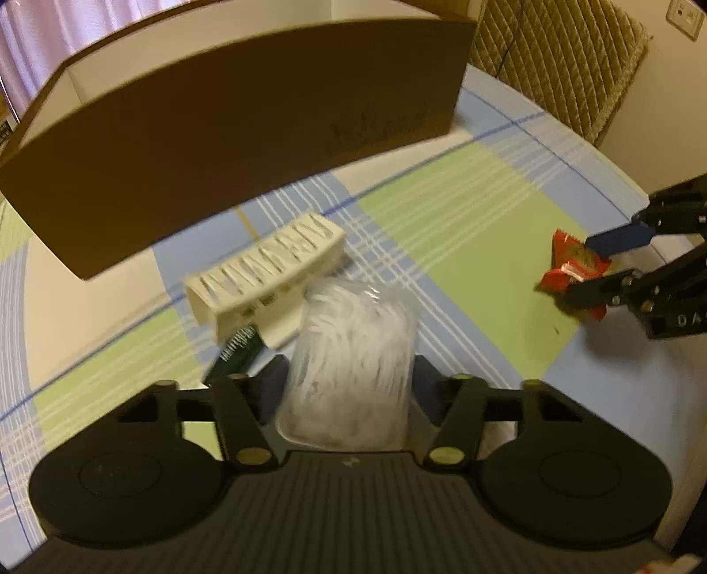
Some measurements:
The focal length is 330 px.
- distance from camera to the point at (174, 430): 2.5 inches
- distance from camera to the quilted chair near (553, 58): 20.8 inches
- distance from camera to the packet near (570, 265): 6.7 inches
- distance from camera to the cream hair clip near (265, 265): 6.0 inches
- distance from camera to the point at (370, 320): 5.8 inches
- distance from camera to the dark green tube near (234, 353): 6.4 inches
